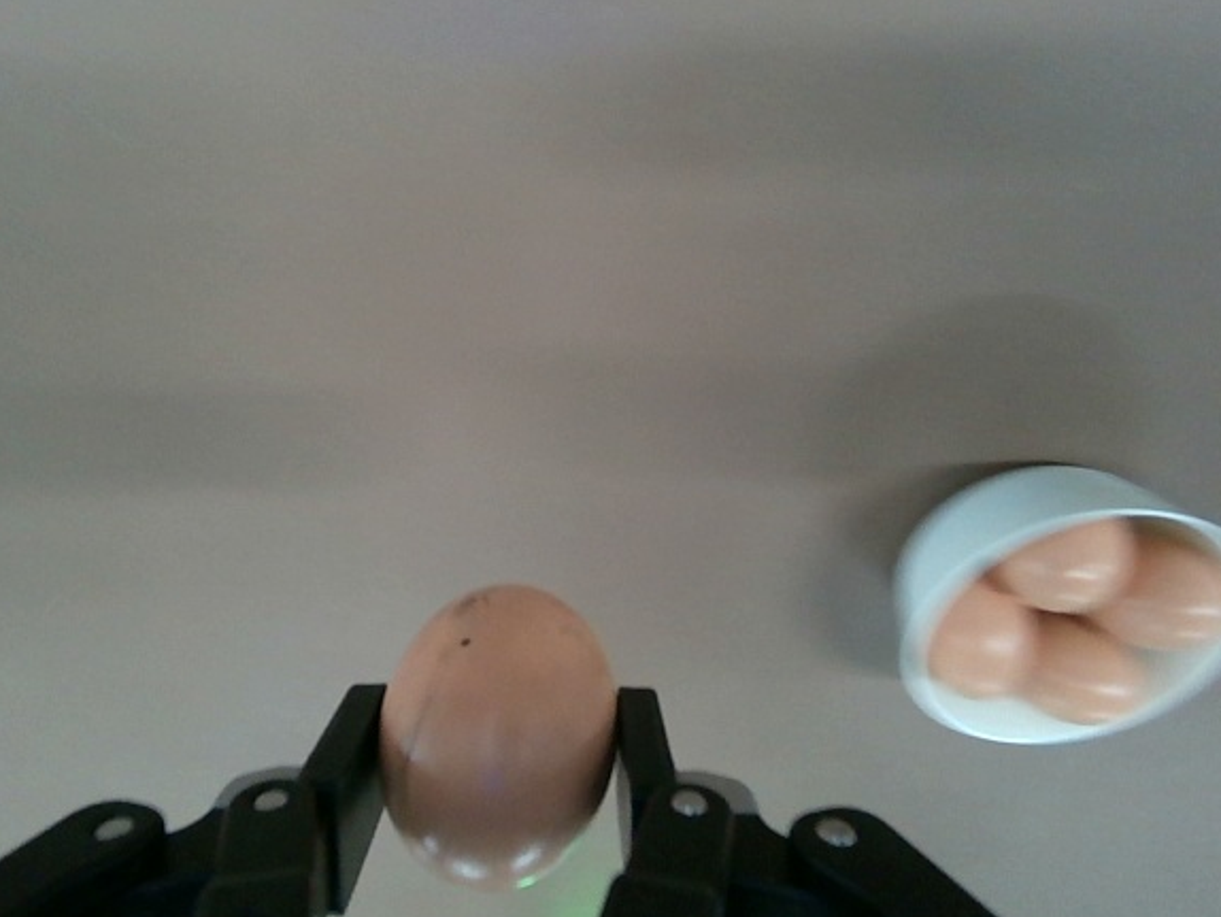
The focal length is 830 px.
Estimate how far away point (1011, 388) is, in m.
0.300
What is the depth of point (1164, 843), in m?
0.439
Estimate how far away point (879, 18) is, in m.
0.238
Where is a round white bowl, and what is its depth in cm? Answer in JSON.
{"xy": [1019, 505], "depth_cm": 29.4}
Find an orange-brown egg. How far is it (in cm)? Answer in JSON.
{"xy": [983, 643], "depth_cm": 30.0}
